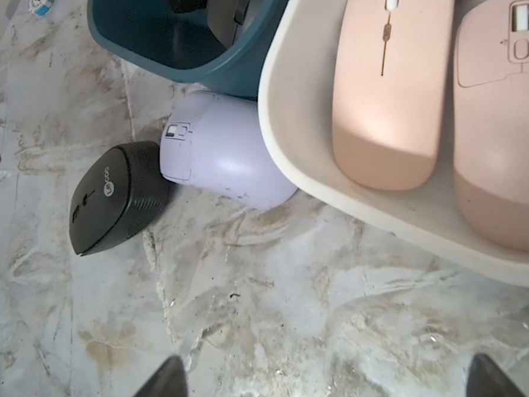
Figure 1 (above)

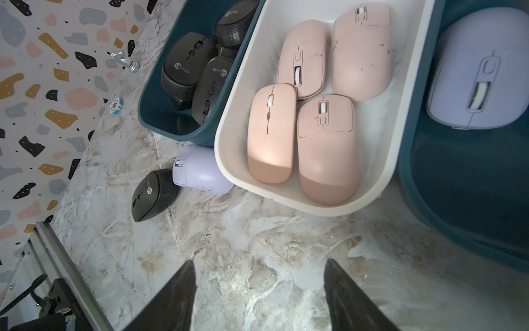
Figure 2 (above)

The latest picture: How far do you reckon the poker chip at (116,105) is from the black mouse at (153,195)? 0.307 m
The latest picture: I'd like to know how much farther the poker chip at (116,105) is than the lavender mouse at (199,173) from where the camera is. 0.204 m
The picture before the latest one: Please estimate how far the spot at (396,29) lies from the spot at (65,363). 0.312 m
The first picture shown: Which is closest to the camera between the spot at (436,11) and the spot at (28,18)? the spot at (436,11)
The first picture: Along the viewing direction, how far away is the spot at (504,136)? 0.145 m
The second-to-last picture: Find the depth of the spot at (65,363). 0.330 m
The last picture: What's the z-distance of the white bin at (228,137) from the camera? 0.207 m
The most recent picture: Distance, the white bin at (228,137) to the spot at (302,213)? 0.113 m
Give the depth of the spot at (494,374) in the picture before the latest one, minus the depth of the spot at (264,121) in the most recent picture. -0.129 m
